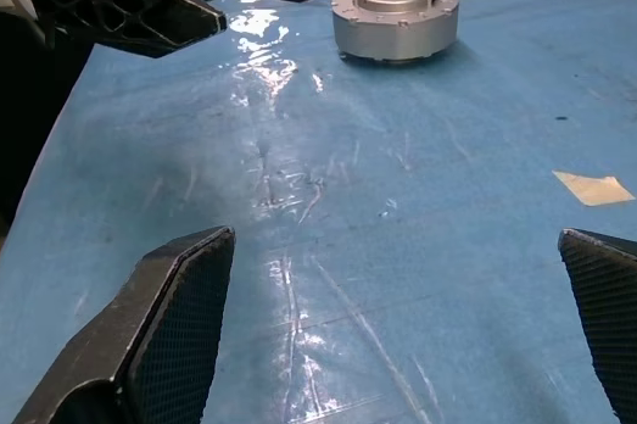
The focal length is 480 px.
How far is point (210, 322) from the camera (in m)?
0.085
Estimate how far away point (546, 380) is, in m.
0.159
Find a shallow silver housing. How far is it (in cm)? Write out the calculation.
Position in the image: (389, 20)
Endpoints: (334, 18), (457, 18)
Size in the image = 457 - 334 = 123 px
Actual size: about 8.6 cm
Depth = focal length * actual size / size in the image = 480 * 8.6 / 123 = 33.6 cm
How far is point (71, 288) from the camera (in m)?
0.209
